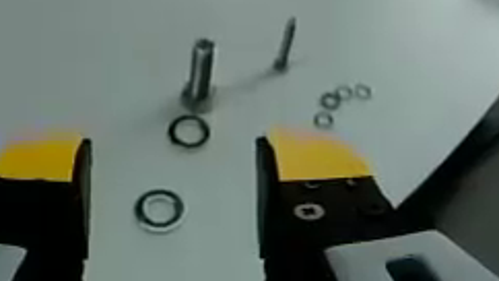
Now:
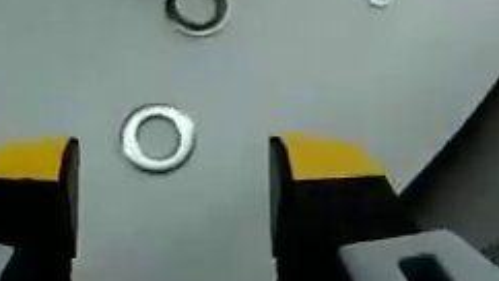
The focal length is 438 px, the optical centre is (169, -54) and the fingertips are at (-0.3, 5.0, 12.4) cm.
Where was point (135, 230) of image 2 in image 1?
[142, 269]
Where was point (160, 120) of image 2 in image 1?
[162, 201]
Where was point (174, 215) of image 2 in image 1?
[172, 261]
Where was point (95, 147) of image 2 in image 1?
[112, 217]
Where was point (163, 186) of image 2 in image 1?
[165, 242]
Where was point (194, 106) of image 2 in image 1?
[187, 193]
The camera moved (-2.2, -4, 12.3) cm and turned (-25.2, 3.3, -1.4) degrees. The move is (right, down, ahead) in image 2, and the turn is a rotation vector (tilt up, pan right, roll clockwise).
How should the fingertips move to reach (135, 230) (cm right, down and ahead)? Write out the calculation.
Same point in image 1: (142, 269)
Lens distortion: too large to triangulate
Depth ≈ 17.5 cm
Right of the camera ≈ -1.6 cm
Down from the camera ≈ 13.4 cm
From the fingertips = (right, down, depth) - fingertips = (-1.6, 13.4, 17.5) - (-0.3, 5.0, 12.4) = (-1.3, 8.4, 5.1) cm
If I closed now, would that point be between the fingertips? no
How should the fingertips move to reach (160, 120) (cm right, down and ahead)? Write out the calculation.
Same point in image 1: (162, 201)
Lens distortion: too large to triangulate
Depth ≈ 20.9 cm
Right of the camera ≈ -0.5 cm
Down from the camera ≈ 8.7 cm
From the fingertips = (right, down, depth) - fingertips = (-0.5, 8.7, 20.9) - (-0.3, 5.0, 12.4) = (-0.2, 3.7, 8.5) cm
If I closed now, would that point be between the fingertips? no
